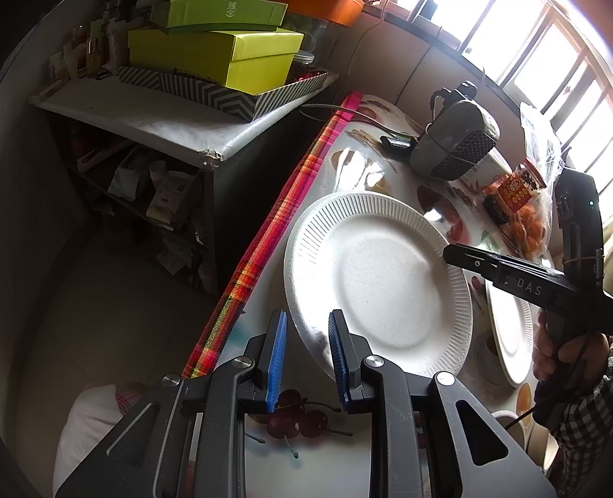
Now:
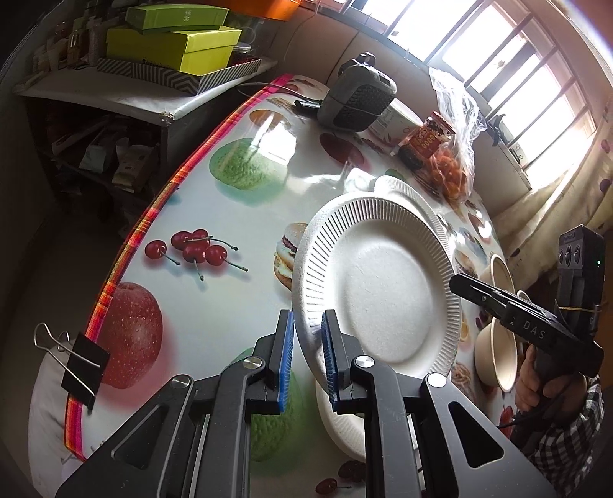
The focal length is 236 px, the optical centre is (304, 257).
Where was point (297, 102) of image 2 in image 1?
[384, 139]
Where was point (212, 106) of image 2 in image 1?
[270, 132]
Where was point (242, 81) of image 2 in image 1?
[305, 101]
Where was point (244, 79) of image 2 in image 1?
[307, 98]
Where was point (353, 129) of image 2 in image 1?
[448, 178]
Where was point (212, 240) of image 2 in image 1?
[306, 403]
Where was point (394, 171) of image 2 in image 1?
[487, 234]
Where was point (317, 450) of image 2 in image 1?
out of view
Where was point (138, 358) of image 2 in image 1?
out of view
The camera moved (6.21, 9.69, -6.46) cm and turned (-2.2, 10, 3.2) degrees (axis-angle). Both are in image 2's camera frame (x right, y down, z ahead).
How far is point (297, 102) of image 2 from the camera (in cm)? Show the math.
Match in image 1: (384, 139)
Lens distortion: too large to triangulate
Depth ≈ 34.9 cm
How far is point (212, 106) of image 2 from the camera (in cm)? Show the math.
Match in image 1: (270, 132)
Lens distortion: too large to triangulate
Depth ≈ 36.7 cm
